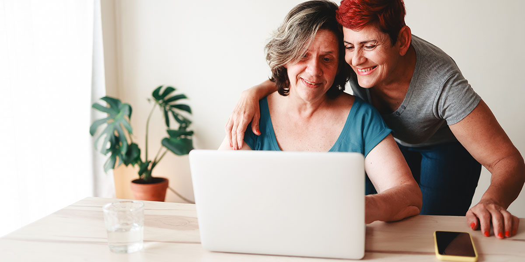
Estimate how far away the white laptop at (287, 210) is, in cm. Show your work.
Opposite edges: (194, 201), (365, 204)
Physical span ~ 35.2 cm
Span in pixels = sqrt((365 - 194)**2 + (204 - 201)**2) = 171 px
Focal length ~ 420 px
Depth = focal length * physical span / span in pixels = 420 * 35.2 / 171 = 86.5 cm
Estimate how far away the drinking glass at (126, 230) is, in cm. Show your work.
Opposite edges: (124, 200), (124, 253)
Physical span ~ 11.7 cm
Span in pixels = 253 - 200 = 53 px
Depth = focal length * physical span / span in pixels = 420 * 11.7 / 53 = 92.7 cm
